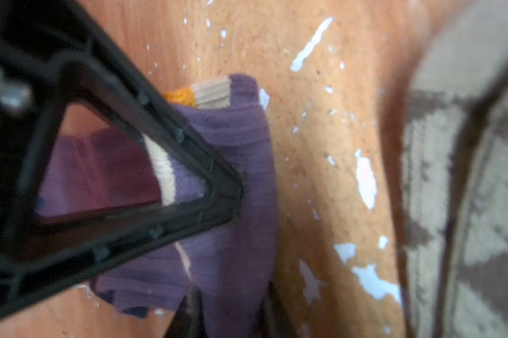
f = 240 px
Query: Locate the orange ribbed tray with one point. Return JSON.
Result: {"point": null}
Query: Point to a purple ribbed sock, then give the depth in cm. Return JSON.
Result: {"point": [236, 158], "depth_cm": 9}
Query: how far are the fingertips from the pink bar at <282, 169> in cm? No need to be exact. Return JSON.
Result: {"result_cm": null}
